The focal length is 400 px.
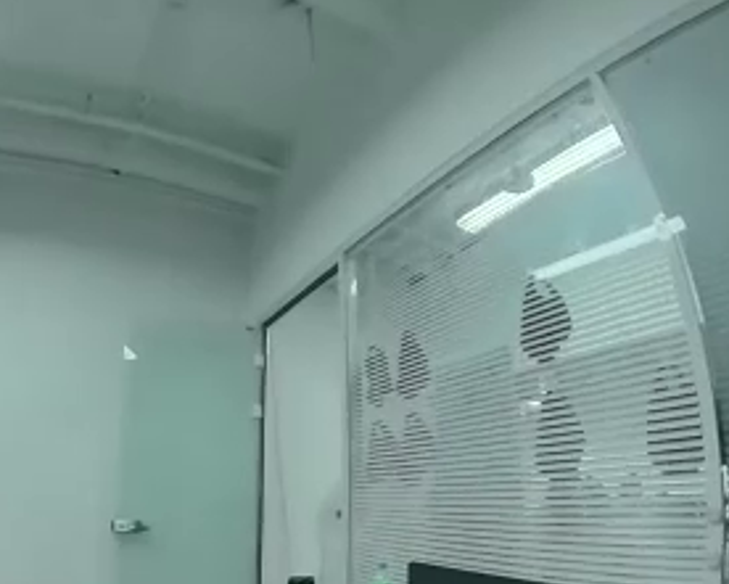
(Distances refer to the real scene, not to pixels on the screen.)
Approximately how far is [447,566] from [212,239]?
2632 mm

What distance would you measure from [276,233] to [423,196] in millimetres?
1324

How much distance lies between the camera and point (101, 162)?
7.871 feet

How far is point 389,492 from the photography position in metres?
1.343

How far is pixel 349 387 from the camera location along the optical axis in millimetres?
1675

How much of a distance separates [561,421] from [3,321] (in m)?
2.722

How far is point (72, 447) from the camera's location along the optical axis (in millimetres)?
1702

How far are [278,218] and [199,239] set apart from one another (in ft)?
2.000

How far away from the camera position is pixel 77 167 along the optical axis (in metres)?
2.421

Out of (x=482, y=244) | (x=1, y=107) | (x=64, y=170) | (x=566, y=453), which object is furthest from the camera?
(x=64, y=170)

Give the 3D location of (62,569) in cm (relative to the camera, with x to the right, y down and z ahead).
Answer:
(-159.3, 136.3, 135.4)

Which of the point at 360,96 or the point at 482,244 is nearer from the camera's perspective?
the point at 482,244

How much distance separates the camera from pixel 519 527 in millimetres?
945

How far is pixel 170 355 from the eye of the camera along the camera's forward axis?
2.267m

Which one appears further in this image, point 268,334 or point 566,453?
point 268,334

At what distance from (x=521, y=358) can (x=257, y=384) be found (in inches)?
69.96

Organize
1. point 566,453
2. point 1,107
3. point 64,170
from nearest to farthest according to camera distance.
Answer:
point 566,453, point 1,107, point 64,170

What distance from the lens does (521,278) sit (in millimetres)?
1236

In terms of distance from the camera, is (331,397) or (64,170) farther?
(64,170)

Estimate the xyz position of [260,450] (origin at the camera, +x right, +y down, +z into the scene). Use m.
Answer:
(-0.633, 0.955, 2.246)

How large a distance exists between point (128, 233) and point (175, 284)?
49.4 cm

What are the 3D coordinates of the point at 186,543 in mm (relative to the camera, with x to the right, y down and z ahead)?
(-995, 1375, 1774)

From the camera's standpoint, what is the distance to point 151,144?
8.407 ft
